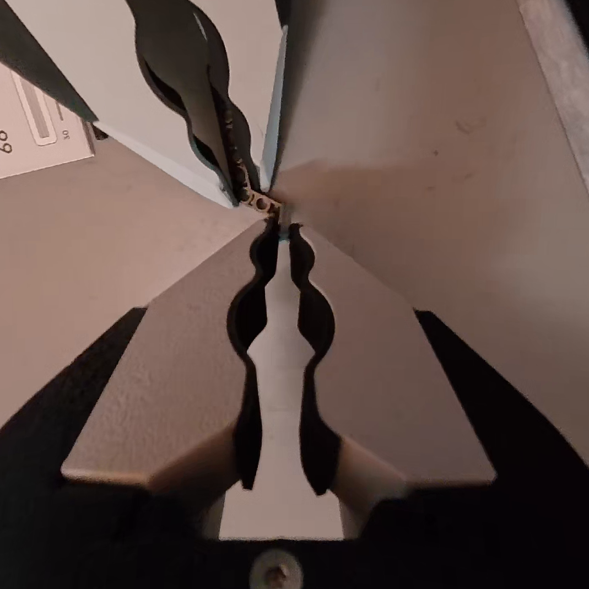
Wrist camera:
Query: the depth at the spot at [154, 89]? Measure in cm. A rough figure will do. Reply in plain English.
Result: From the viewpoint of this photo, the spot at [154, 89] is 13 centimetres away.
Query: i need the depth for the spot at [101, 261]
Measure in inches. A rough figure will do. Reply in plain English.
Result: The estimated depth of the spot at [101, 261] from the camera is 8 inches.
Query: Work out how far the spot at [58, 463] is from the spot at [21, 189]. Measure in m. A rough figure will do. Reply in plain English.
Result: Straight-line distance, the spot at [58, 463] to the spot at [21, 189]: 0.17 metres.
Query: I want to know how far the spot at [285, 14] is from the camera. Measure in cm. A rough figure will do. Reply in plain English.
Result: In this image, the depth of the spot at [285, 14] is roughly 13 centimetres.
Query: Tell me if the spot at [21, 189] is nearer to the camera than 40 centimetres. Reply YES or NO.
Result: YES
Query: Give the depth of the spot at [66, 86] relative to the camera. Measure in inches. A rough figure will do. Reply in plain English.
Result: From the viewpoint of this photo, the spot at [66, 86] is 5 inches away.
